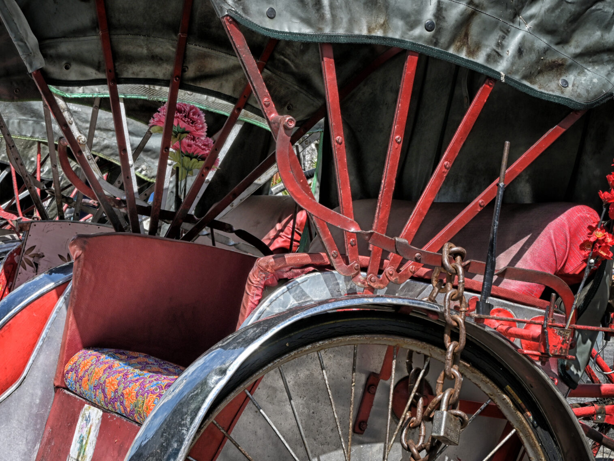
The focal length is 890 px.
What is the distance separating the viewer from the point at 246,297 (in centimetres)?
240

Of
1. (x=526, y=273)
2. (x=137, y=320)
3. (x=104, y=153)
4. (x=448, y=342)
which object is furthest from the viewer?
(x=104, y=153)

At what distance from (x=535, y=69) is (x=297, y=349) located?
1.03 m

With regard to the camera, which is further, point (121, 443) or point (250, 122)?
point (250, 122)

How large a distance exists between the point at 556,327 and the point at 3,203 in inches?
351

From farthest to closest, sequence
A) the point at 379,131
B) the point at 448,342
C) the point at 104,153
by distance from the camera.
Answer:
the point at 104,153 > the point at 379,131 > the point at 448,342

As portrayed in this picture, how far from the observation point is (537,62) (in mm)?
2457

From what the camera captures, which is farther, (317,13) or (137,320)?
(137,320)

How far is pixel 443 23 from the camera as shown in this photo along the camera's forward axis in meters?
2.32

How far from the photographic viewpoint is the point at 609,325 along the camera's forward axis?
9.53 feet

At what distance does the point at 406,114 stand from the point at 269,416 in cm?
86

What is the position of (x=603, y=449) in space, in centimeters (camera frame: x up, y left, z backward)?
(-110, -149, -465)

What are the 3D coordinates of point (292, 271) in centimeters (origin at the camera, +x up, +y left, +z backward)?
(-11, 4, -239)

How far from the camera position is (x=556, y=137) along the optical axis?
8.54 ft

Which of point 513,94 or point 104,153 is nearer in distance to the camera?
point 513,94

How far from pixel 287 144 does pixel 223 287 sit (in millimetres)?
1021

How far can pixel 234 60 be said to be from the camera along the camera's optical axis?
142 inches

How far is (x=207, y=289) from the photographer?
311 centimetres

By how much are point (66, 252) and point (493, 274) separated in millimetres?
2611

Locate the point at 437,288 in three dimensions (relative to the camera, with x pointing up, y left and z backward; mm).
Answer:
(-136, -306, -2143)

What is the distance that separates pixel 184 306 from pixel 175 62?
3.03 feet

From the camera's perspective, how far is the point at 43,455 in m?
3.03

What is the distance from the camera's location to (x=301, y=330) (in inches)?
80.6
